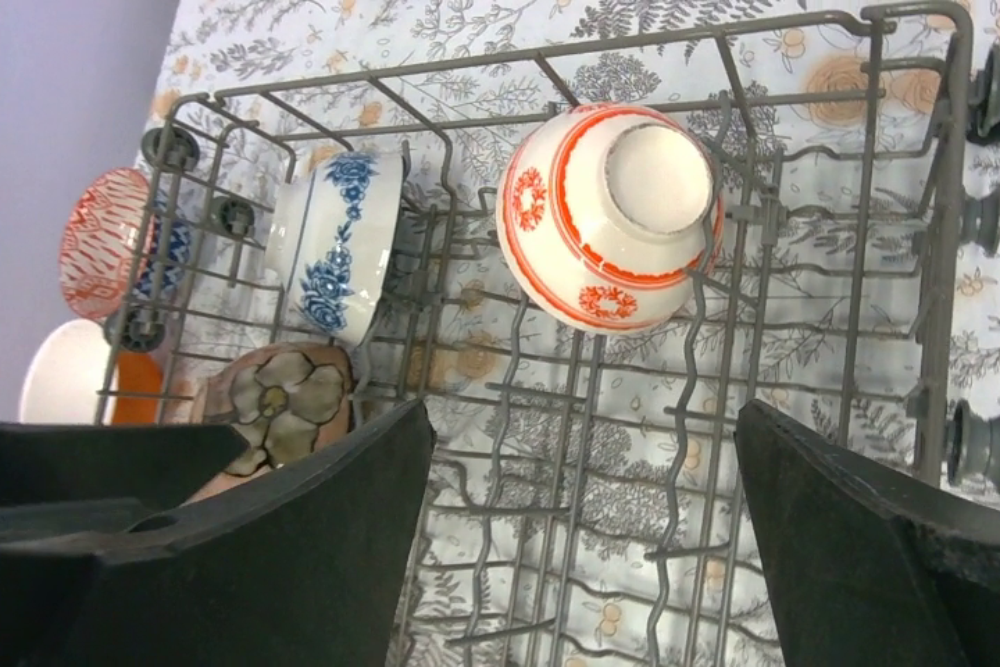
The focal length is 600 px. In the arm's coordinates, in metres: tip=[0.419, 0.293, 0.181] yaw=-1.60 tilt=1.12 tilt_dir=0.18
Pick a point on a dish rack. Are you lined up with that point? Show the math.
Dish rack: pixel (515, 631)
Spot straight below the gripper: (721, 438)
Gap right in the picture ≈ -0.115 m
Gap up in the picture ≈ -0.102 m
Picture right, in the arm's axes = (cos(yaw), sin(yaw)) = (cos(-1.60), sin(-1.60)) = (-0.029, -1.000)
Picture up, in the arm's axes = (-sin(yaw), cos(yaw)) = (1.000, -0.029)
Move = gap right * picture right + gap up * picture up = -0.115 * (-0.029, -1.000) + (-0.102) * (1.000, -0.029) = (-0.099, 0.118) m
Target = tip + move = (0.419, 0.293) + (-0.099, 0.118) = (0.320, 0.411) m
Distance to move = sqrt((-0.099)^2 + 0.118^2) = 0.154 m
Lined up (within 0.02 m)? 0.154 >= 0.02, so no
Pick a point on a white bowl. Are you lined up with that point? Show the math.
White bowl: pixel (606, 188)
Spot straight below the gripper: (721, 438)
Gap right in the picture ≈ -0.021 m
Gap up in the picture ≈ 0.096 m
Picture right, in the arm's axes = (cos(yaw), sin(yaw)) = (cos(-1.60), sin(-1.60)) = (-0.029, -1.000)
Picture up, in the arm's axes = (-sin(yaw), cos(yaw)) = (1.000, -0.029)
Move = gap right * picture right + gap up * picture up = -0.021 * (-0.029, -1.000) + 0.096 * (1.000, -0.029) = (0.097, 0.018) m
Target = tip + move = (0.419, 0.293) + (0.097, 0.018) = (0.516, 0.311) m
Distance to move = sqrt(0.097^2 + 0.018^2) = 0.099 m
Lined up (within 0.02 m)? 0.099 >= 0.02, so no
